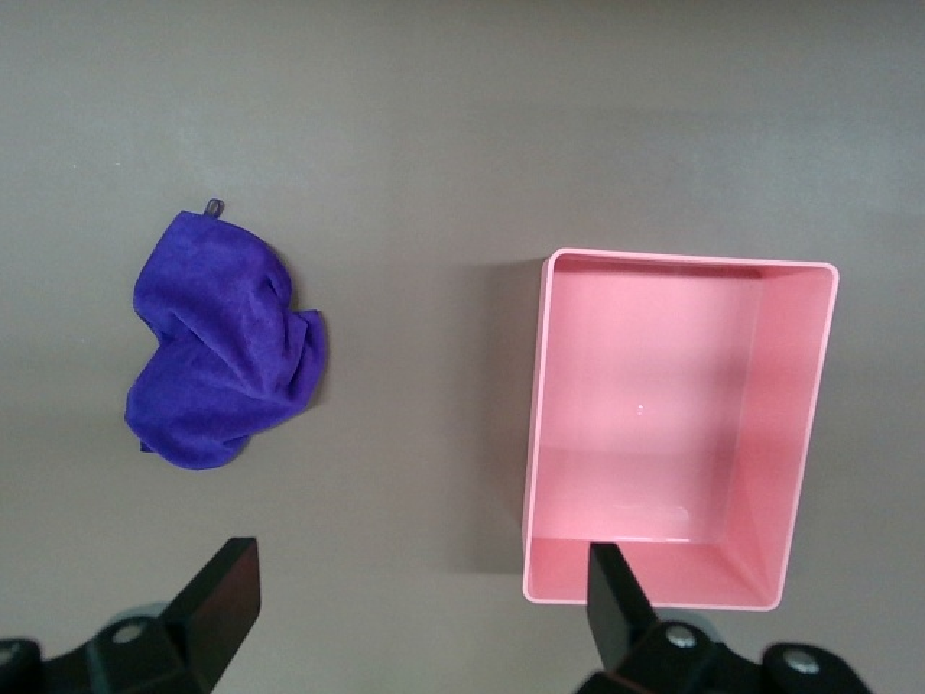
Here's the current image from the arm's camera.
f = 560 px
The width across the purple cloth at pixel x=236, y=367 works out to 7.3 in.
